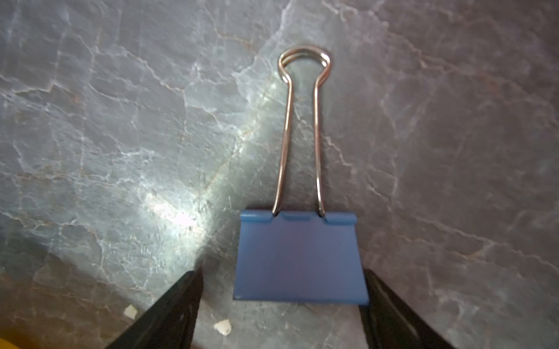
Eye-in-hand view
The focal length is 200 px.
To line the gripper up with the blue clip at (297,258), it should move 0.8 centimeters right and 2.5 centimeters up.
